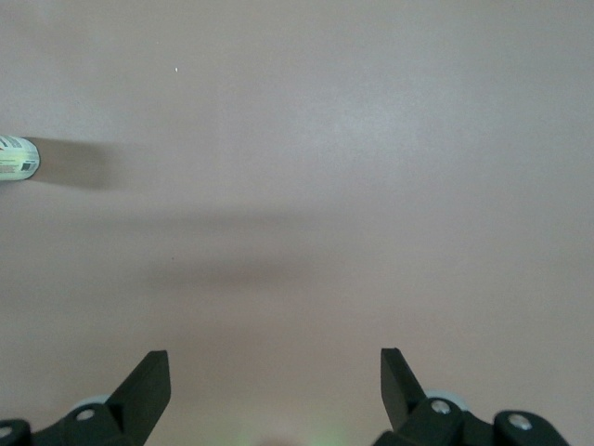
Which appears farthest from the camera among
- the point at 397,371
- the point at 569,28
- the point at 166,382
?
the point at 569,28

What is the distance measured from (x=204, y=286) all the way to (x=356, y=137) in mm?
374

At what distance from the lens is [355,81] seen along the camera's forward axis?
579 millimetres

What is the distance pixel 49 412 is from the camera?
70.9 centimetres

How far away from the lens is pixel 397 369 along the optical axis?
12.9 centimetres

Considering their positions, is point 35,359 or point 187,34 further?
point 35,359

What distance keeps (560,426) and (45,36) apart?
3.767ft

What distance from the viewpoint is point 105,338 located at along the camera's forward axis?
0.676 m

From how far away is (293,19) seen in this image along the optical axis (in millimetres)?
566

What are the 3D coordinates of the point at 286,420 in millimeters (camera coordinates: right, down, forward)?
(-25, 382, 695)

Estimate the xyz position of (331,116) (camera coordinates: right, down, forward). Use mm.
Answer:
(54, -177, 591)

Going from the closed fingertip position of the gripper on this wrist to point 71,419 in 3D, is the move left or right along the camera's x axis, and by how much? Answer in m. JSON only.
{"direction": "left", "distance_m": 0.054}

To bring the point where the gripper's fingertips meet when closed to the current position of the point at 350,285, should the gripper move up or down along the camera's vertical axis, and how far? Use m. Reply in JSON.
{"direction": "down", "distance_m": 0.050}

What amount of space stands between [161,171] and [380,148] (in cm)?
37.4

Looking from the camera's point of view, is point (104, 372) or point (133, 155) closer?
point (133, 155)

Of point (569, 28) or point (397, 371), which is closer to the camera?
point (397, 371)

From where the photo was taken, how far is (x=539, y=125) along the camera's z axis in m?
0.582

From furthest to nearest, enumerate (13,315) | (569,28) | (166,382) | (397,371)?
(13,315) → (569,28) → (166,382) → (397,371)

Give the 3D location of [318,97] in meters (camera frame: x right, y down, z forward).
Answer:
(0.032, -0.208, 0.586)

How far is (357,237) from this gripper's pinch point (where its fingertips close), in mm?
477

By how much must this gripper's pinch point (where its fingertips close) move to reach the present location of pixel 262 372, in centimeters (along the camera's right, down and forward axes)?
(-5.9, 22.0, 51.5)

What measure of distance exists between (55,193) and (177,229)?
226 mm

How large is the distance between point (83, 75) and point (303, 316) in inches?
21.97

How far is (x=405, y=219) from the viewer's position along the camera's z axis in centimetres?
61.8

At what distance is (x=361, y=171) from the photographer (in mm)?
605

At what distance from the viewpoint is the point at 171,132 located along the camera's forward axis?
1.980ft

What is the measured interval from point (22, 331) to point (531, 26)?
3.392 feet
